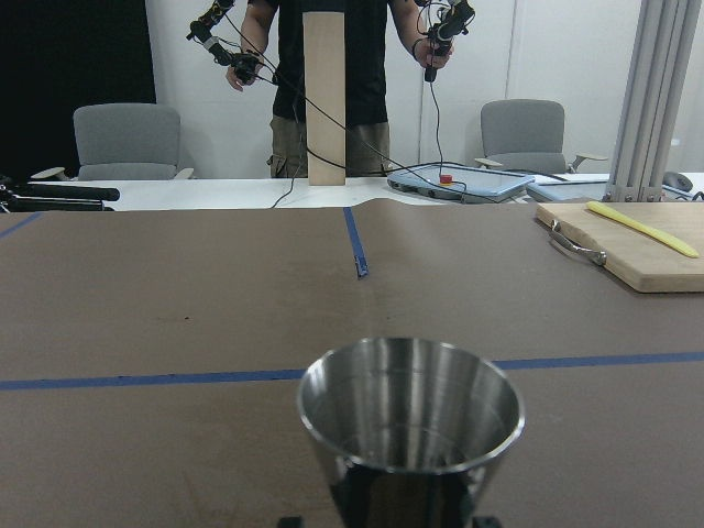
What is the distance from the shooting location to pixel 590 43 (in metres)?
2.49

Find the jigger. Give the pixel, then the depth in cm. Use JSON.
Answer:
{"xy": [408, 424], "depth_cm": 13.8}

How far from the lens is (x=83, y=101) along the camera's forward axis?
2226 millimetres

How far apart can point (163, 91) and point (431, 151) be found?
1.31 metres

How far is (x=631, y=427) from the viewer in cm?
27.8

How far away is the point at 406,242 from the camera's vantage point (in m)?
0.56

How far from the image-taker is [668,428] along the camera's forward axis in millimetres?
277

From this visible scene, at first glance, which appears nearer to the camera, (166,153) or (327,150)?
(327,150)

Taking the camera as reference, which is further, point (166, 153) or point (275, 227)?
point (166, 153)

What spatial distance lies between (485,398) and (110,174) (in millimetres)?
2306

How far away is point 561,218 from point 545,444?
14.91 inches

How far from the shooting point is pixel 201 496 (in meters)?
0.23

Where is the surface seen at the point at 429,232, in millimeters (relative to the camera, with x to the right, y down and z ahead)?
(90, -40, 597)

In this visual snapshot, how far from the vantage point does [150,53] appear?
7.232 ft

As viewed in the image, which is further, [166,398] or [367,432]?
[166,398]

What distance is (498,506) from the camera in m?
0.23

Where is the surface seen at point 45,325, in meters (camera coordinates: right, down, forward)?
(-0.232, 0.044, 0.386)

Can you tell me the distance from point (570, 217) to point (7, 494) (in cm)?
56.6
